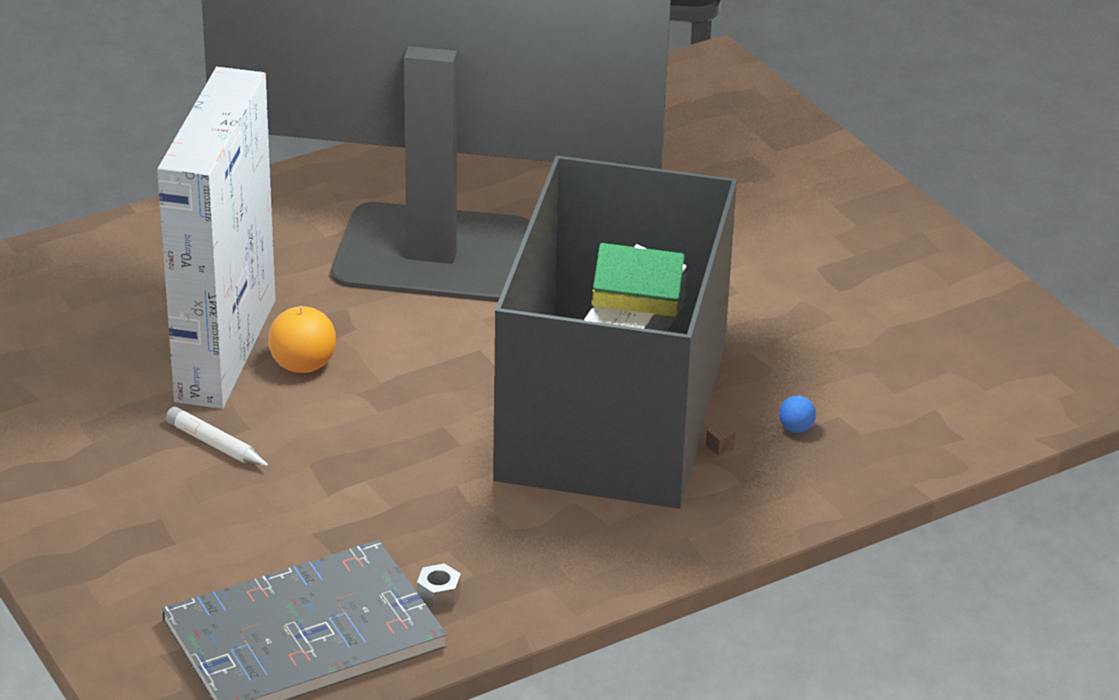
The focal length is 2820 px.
Tell me how far into the scene the monitor at pixel (449, 107) sits, measured from the camera. Give it in centimeters. A rough figure will do. About 315 cm.
Is pixel (920, 534) nearer to the point the photo was taken from than the book at pixel (304, 626)? No.
Could you tell me how far apart the book at pixel (304, 626) and the nut at pixel (441, 579) really are? Give it in centimeters. A rough figure will do. About 16 cm.
